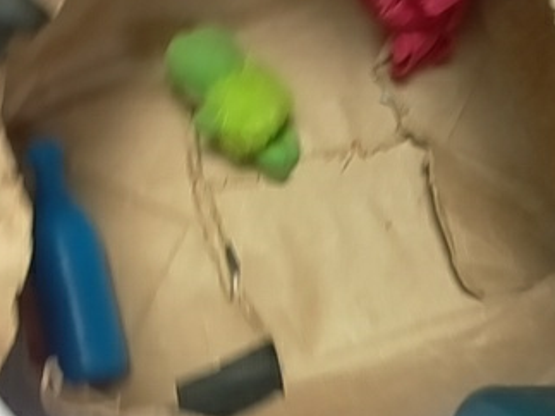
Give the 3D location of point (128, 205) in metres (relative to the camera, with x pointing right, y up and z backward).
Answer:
(-0.071, 0.002, -0.267)

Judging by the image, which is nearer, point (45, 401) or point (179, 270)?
point (45, 401)

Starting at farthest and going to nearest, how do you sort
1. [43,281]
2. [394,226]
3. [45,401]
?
[394,226], [43,281], [45,401]

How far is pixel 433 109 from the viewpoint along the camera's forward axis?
0.28 metres

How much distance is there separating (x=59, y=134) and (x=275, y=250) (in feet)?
0.39

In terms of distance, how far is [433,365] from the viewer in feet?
0.82

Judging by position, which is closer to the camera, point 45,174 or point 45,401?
point 45,401

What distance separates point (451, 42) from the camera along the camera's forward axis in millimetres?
271

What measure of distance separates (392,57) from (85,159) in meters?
0.15

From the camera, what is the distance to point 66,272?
0.23 m

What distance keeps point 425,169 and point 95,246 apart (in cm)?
15.9

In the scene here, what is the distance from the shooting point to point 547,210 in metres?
0.27

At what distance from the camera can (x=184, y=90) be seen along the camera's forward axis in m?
0.25

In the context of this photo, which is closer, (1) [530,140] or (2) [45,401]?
(2) [45,401]

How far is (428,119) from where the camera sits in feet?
0.93

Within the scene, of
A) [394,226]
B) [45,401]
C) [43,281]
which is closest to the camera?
[45,401]

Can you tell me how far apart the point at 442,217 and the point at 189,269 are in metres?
0.12

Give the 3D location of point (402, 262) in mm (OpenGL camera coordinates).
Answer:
(58, -25, -270)

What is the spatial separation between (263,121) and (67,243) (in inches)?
3.95

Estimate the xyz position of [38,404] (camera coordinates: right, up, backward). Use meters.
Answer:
(-0.061, -0.050, -0.137)

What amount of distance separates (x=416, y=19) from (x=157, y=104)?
125 millimetres

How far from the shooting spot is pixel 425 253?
0.27 meters

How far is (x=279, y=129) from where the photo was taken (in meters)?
0.27
